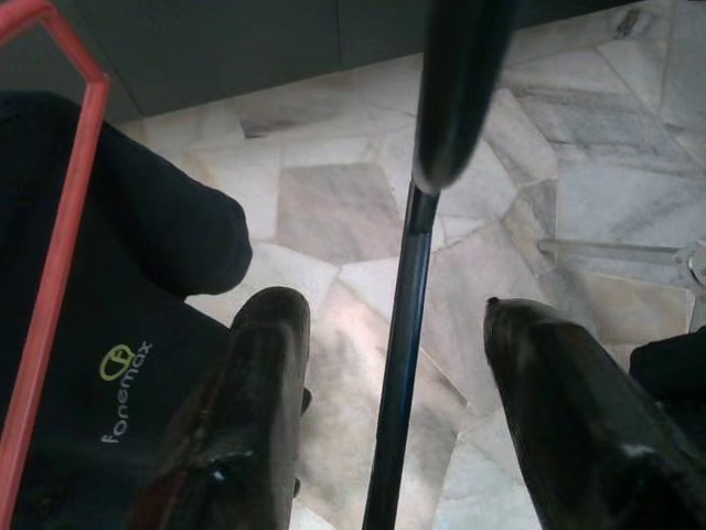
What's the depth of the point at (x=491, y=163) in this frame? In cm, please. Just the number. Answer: 102.1
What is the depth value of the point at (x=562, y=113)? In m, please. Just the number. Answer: 1.081
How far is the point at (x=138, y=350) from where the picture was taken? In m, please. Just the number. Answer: 0.307
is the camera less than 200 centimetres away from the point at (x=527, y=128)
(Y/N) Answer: Y
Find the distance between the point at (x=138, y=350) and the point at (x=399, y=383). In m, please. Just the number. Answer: 0.267
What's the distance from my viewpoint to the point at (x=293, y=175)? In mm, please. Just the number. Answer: 1015
